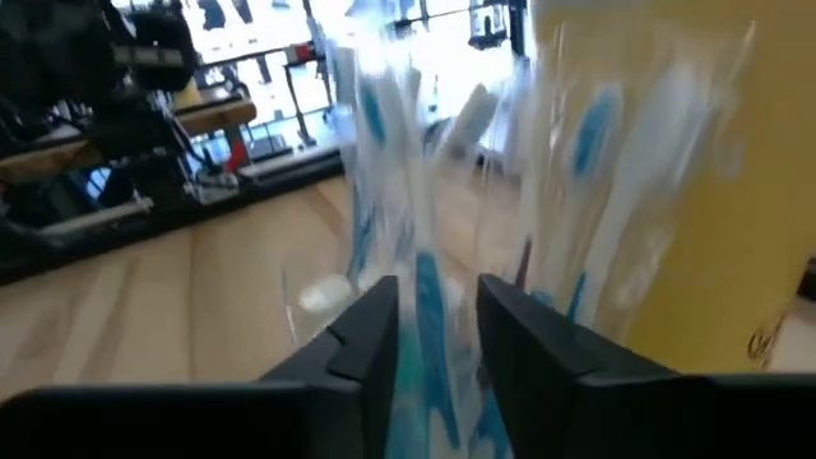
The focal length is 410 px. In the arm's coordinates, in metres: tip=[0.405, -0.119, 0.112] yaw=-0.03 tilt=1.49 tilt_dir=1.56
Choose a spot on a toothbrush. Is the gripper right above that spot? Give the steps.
Toothbrush: pixel (670, 110)
Spot straight below the gripper: (466, 397)
Error right in the image ≈ 0.064 m
Error up in the image ≈ 0.014 m
Image right, in the arm's axes = (cos(yaw), sin(yaw)) = (cos(-0.03), sin(-0.03)) = (1.000, -0.030)
Image up, in the arm's axes = (-sin(yaw), cos(yaw)) = (0.030, 1.000)
Move = error right · image right + error up · image up = 0.064 · (1.000, -0.030) + 0.014 · (0.030, 1.000) = (0.064, 0.012) m
Target = tip + move = (0.405, -0.119) + (0.064, 0.012) = (0.469, -0.107) m
Distance to move = √(0.064² + 0.012²) = 0.065 m
Lined up (within 0.02 m)? 0.065 ≥ 0.02, so no
